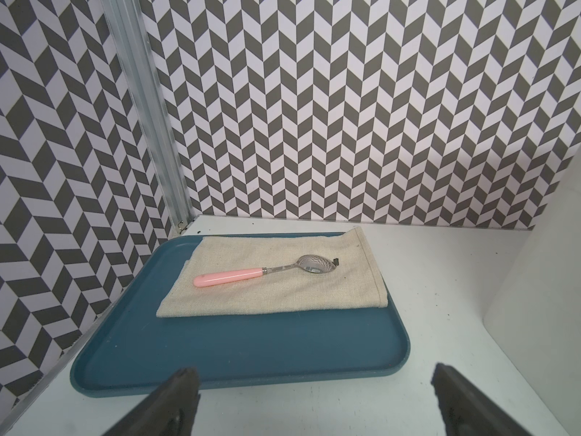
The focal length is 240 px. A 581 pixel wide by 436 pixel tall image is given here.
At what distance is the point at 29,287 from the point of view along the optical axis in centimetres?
27.2

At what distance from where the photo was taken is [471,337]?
0.813ft

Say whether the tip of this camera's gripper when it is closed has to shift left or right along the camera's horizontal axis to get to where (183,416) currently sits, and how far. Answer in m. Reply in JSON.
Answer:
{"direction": "left", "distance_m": 0.041}

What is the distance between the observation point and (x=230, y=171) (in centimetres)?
48.8

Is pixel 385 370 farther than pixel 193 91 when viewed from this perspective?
No

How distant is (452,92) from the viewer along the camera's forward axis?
392 mm

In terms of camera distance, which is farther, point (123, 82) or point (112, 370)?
point (123, 82)

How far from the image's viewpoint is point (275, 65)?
403 millimetres

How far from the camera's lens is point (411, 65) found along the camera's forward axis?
384 mm

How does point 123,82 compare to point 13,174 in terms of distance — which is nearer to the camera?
point 13,174

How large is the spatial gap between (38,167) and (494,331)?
51.7 centimetres

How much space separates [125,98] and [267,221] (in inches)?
11.30

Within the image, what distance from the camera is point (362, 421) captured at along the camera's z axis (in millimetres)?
187

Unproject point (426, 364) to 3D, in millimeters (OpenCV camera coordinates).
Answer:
(132, 134, 224)

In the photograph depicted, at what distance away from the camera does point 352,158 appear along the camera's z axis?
45.5 cm

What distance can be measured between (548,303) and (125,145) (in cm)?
54.0

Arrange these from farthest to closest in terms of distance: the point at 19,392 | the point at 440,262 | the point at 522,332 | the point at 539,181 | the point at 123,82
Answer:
the point at 539,181 > the point at 123,82 > the point at 440,262 > the point at 19,392 > the point at 522,332

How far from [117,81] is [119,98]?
2.1 cm

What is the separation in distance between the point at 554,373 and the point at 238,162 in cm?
48.5

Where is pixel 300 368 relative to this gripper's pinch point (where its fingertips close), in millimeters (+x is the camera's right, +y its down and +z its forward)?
(5, 78, 132)

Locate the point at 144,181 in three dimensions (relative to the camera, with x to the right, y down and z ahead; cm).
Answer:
(-25.0, -5.7, 43.8)

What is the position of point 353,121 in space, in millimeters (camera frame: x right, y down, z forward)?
(113, -155, 428)

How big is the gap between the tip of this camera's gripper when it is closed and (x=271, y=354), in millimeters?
163

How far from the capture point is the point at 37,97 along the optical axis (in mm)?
281

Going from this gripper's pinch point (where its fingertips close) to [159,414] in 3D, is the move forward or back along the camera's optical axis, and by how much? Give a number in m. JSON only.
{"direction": "back", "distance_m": 0.024}

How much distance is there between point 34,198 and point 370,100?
46.0 cm

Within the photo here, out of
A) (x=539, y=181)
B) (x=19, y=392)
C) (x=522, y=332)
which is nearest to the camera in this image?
(x=522, y=332)
